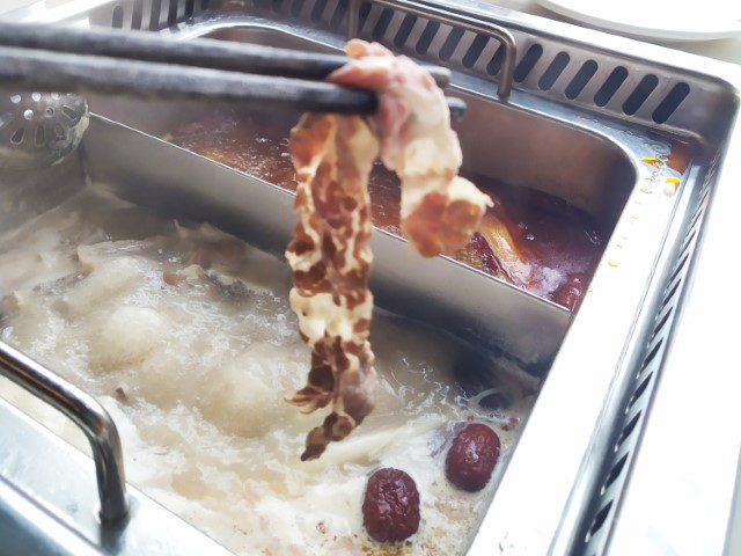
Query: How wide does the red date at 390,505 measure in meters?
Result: 0.021 metres
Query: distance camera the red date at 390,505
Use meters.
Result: 0.330 metres
